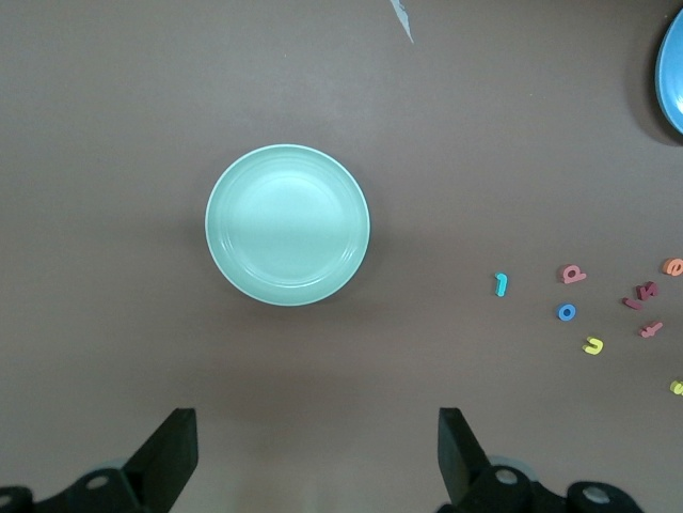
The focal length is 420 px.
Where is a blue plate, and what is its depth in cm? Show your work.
Position in the image: (288, 218)
Edge pixels: (229, 167), (345, 282)
Apparent size = √((345 - 229)² + (282 - 167)²) = 163 px
Physical size ≈ 19.6 cm
Distance = focal length · physical size / apparent size = 420 · 19.6 / 163 = 50.5 cm
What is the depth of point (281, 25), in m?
0.47
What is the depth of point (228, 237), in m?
0.51
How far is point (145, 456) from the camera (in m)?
0.12
